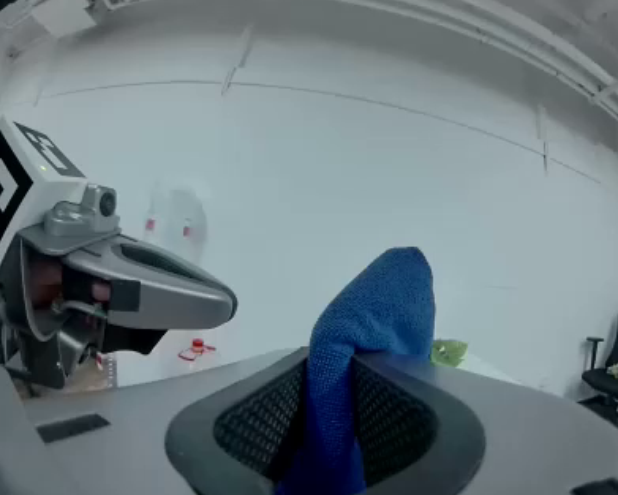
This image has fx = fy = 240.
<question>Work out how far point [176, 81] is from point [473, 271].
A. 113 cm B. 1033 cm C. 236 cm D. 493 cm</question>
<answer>C</answer>
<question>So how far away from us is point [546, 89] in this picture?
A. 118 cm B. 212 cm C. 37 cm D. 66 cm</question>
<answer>A</answer>
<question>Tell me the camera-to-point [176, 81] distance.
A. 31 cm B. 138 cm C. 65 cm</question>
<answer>B</answer>
